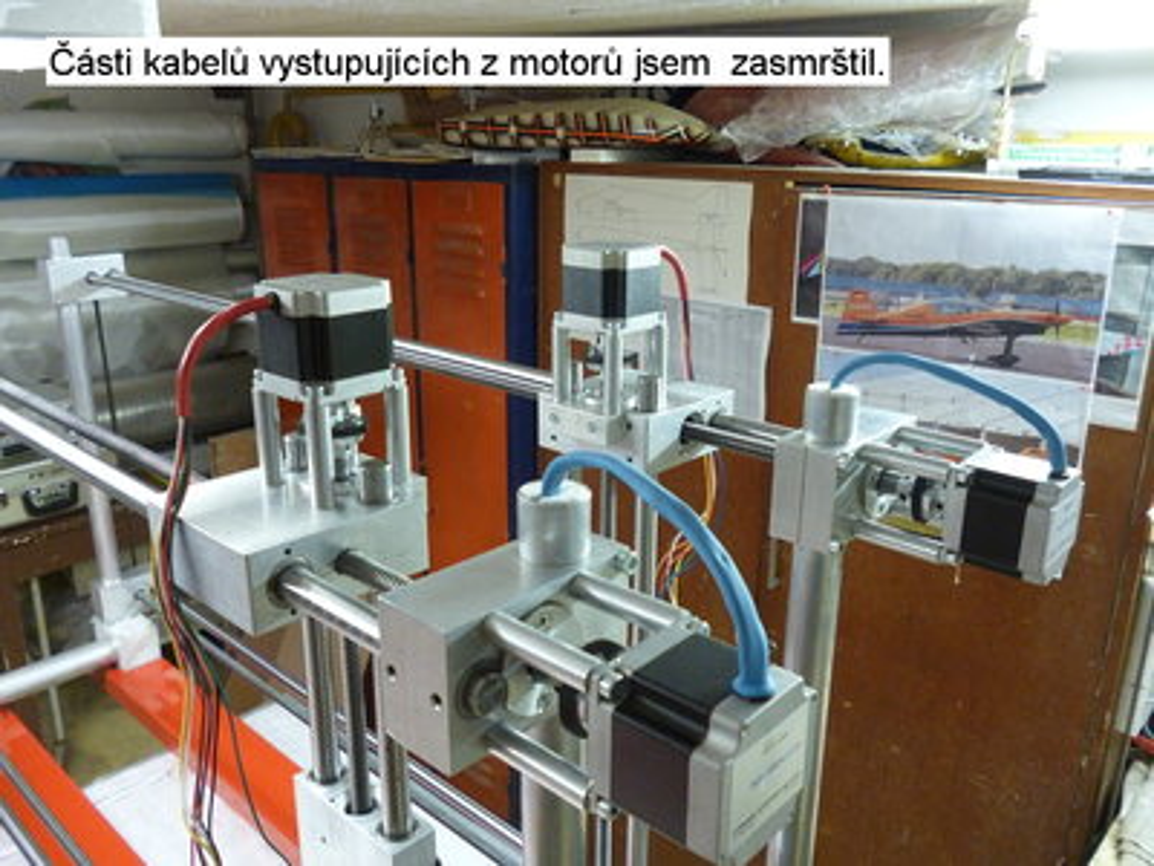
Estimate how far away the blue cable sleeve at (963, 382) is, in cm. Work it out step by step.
Edge pixels: (837, 369), (1068, 464)
True span ≈ 13.6 cm
Span in the image = √((1068 − 837)² + (464 − 369)²) = 250 px
Focal length ≈ 930 px
Depth = focal length × true span ÷ span in the image = 930 × 13.6 ÷ 250 = 50.6 cm
